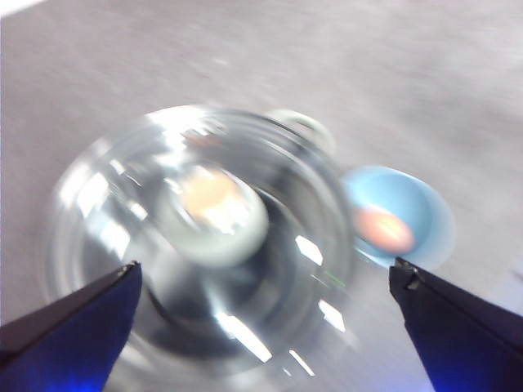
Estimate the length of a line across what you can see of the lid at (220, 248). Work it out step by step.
Real size ≈ 23.7 cm
Opposite edges: (45, 251), (351, 246)
Size in pixels = sqrt((351 - 45)^2 + (251 - 246)^2) = 306 px
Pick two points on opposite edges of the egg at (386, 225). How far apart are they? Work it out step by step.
Real size ≈ 4.6 cm
Opposite edges: (373, 246), (394, 214)
Size in pixels = sqrt((394 - 373)^2 + (246 - 214)^2) = 38 px
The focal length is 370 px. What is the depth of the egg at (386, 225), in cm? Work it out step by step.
Distance from the camera = focal length * real size / size in pixels = 370 * 4.6 / 38 = 44.8 cm
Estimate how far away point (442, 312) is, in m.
0.087
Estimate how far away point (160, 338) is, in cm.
8.0
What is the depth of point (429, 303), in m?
0.093
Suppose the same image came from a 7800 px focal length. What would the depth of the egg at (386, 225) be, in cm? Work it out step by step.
Distance from the camera = focal length * real size / size in pixels = 7800 * 4.6 / 38 = 944.2 cm
